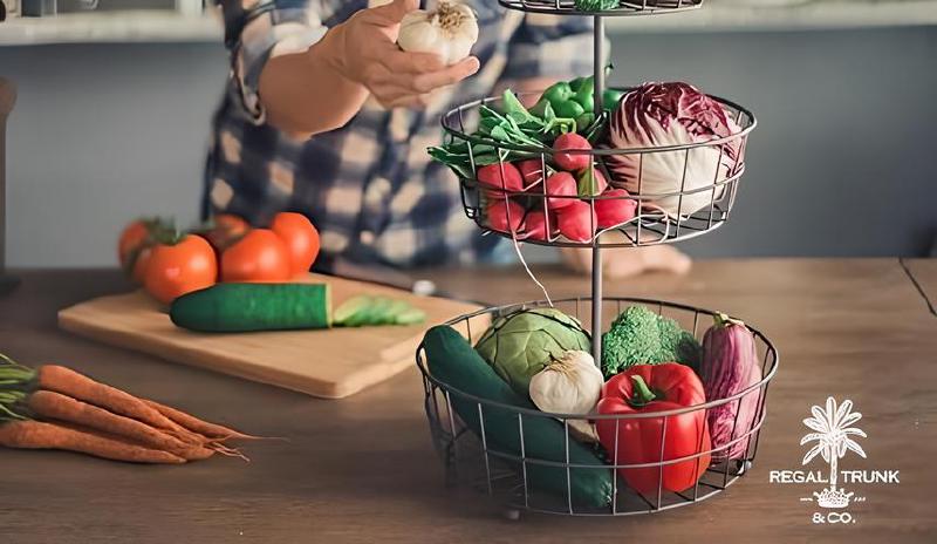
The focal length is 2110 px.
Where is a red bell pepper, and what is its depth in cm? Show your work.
Pixel: (652, 429)
Edge pixels: (642, 365), (670, 490)
Size in the image = sqrt((670 - 642)^2 + (490 - 365)^2) = 128 px
Actual size ≈ 9.6 cm
Distance from the camera = focal length * actual size / size in the image = 2110 * 9.6 / 128 = 158.2 cm
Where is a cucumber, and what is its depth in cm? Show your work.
Pixel: (505, 425)
Edge pixels: (423, 338), (608, 504)
Size in the image = sqrt((608 - 423)^2 + (504 - 338)^2) = 249 px
Actual size ≈ 18.9 cm
Distance from the camera = focal length * actual size / size in the image = 2110 * 18.9 / 249 = 160.2 cm
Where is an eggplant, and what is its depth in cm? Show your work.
Pixel: (727, 382)
Edge pixels: (727, 315), (732, 459)
Size in the image = sqrt((732 - 727)^2 + (459 - 315)^2) = 144 px
Actual size ≈ 11.1 cm
Distance from the camera = focal length * actual size / size in the image = 2110 * 11.1 / 144 = 162.6 cm
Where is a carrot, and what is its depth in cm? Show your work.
Pixel: (111, 425)
Edge pixels: (29, 396), (210, 455)
Size in the image = sqrt((210 - 29)^2 + (455 - 396)^2) = 190 px
Actual size ≈ 15.9 cm
Distance from the camera = focal length * actual size / size in the image = 2110 * 15.9 / 190 = 176.6 cm
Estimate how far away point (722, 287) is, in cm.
217.9
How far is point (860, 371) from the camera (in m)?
1.904
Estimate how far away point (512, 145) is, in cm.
153.4
